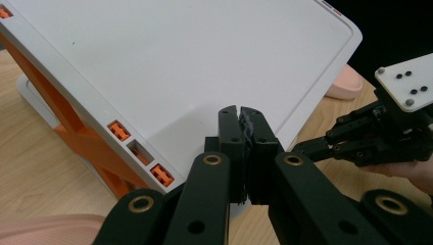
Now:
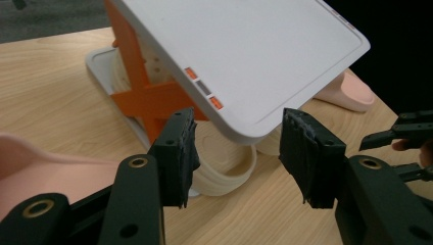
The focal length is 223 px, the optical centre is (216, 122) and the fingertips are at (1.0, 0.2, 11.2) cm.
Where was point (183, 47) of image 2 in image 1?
[107, 84]
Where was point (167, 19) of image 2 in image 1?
[82, 42]
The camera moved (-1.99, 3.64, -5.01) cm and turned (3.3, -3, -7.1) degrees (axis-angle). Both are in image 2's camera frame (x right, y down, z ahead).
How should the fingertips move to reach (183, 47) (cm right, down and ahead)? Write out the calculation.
Match in image 1: (107, 84)
Lens distortion: small
With the camera's turn undone = (107, 84) rotated by (-3.3, 3, 7.1) degrees = (127, 86)
Shift in x = 127 - 183 = -56 px
Pixels from centre = 127 - 216 = -89 px
Depth = (focal length * move right - pixels from centre * move ahead) / shift = (223 * (-1.99) - (-89) * (-5.01)) / (-56) = (-443.77 - 445.89) / (-56) = -889.66 / (-56) = 15.9 cm
Right of the camera = (x - centre x) * depth / focal length = (183 - 216) * 15.9 / 223 = -2.4 cm
Down from the camera = (y - centre y) * depth / focal length = (47 - 122) * 15.9 / 223 = -5.3 cm
Offset = (right, down, depth) - fingertips = (-2.4, -5.3, 15.9) - (1.0, 0.2, 11.2) = (-3.4, -5.5, 4.7) cm
If I closed now, would that point be between the fingertips? no
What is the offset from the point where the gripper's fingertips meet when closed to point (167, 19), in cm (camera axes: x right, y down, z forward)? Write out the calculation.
Match in image 1: (82, 42)
Lens distortion: small
With the camera's turn undone = (82, 42) rotated by (-3.3, 3, 7.1) degrees = (109, 44)
Shift in x = 109 - 167 = -58 px
Pixels from centre = 109 - 216 = -107 px
Depth = (focal length * move right - pixels from centre * move ahead) / shift = (223 * (-1.99) - (-107) * (-5.01)) / (-58) = (-443.77 - 536.07) / (-58) = -979.84 / (-58) = 16.9 cm
Right of the camera = (x - centre x) * depth / focal length = (167 - 216) * 16.9 / 223 = -3.7 cm
Down from the camera = (y - centre y) * depth / focal length = (19 - 122) * 16.9 / 223 = -7.8 cm
Offset = (right, down, depth) - fingertips = (-3.7, -7.8, 16.9) - (1.0, 0.2, 11.2) = (-4.7, -8.0, 5.7) cm
If I closed now, would that point be between the fingertips? no
